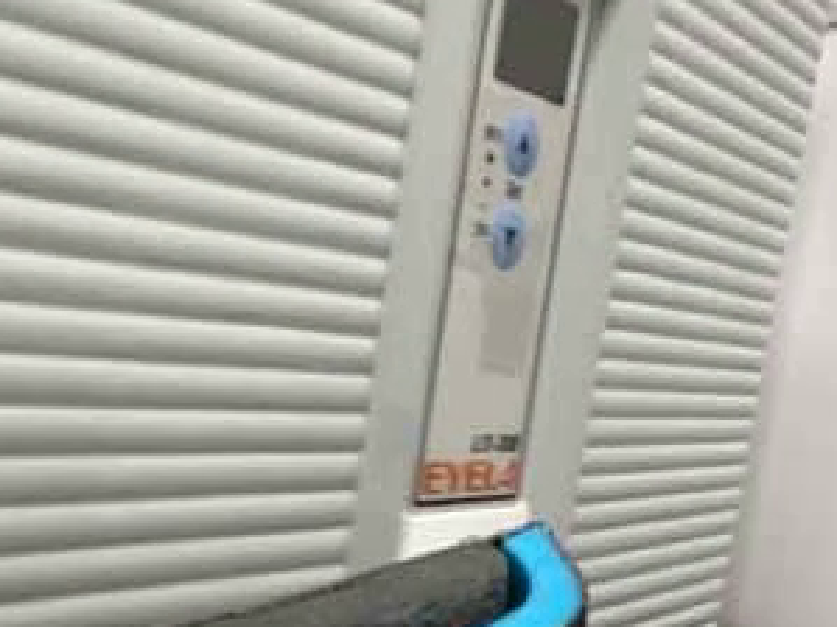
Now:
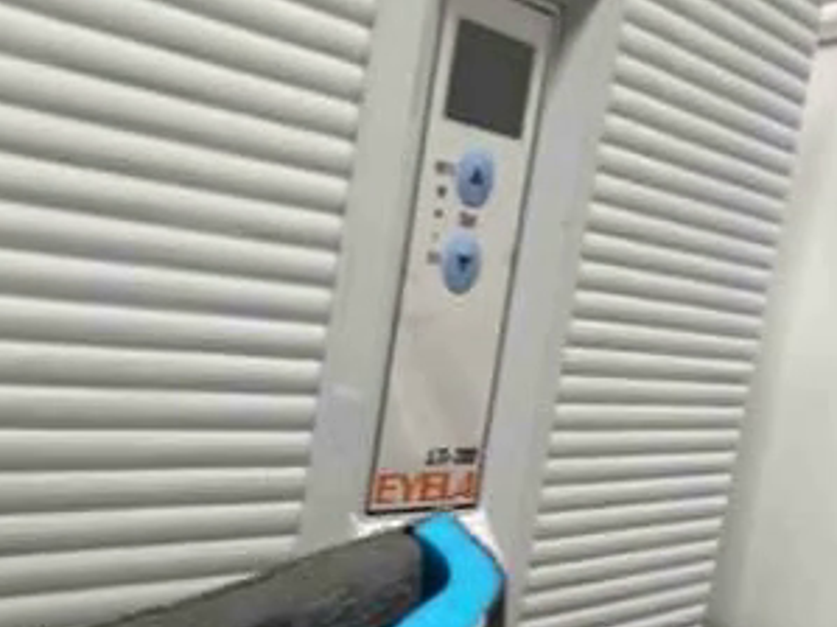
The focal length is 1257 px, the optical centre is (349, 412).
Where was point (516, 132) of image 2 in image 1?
[560, 98]
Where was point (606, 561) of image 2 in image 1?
[636, 556]
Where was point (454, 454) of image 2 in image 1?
[498, 441]
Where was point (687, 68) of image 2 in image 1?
[717, 39]
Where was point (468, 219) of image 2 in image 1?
[515, 190]
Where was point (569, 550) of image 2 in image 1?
[602, 543]
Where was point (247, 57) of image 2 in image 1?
[304, 0]
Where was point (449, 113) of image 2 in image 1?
[498, 74]
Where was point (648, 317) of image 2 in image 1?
[677, 300]
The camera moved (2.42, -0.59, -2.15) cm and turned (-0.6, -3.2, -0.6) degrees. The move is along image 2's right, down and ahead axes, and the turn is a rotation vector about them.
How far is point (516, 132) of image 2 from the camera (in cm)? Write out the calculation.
Same point in image 1: (560, 98)
Lens distortion: small
With the camera's turn undone = (560, 98) rotated by (0.6, 3.2, 0.6) degrees = (637, 83)
Parallax in x = 637 − 516 = 121 px
Pixels from centre = 637 − 349 = 288 px
Depth = (focal length × move right − pixels from centre × move ahead) / parallax = (1257 × 2.42 − 288 × (-2.15)) / 121 = (3041.94 − (-619.2)) / 121 = 3661.14 / 121 = 30.3 cm
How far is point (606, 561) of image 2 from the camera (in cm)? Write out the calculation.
Same point in image 1: (636, 556)
Lens distortion: small
With the camera's turn undone = (636, 556) rotated by (0.6, 3.2, 0.6) degrees = (709, 548)
Parallax in x = 709 − 606 = 103 px
Pixels from centre = 709 − 349 = 360 px
Depth = (focal length × move right − pixels from centre × move ahead) / parallax = (1257 × 2.42 − 360 × (-2.15)) / 103 = (3041.94 − (-774)) / 103 = 3815.94 / 103 = 37.0 cm
